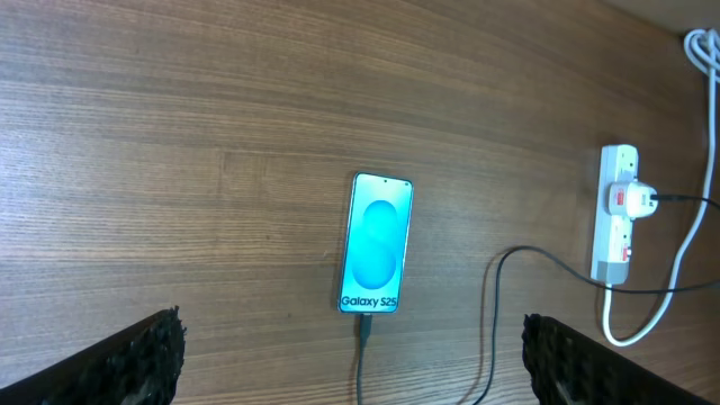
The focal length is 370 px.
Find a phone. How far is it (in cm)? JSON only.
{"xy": [380, 198], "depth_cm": 38.8}
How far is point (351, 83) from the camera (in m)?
0.381
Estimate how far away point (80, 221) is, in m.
0.289
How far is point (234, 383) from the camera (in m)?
0.340
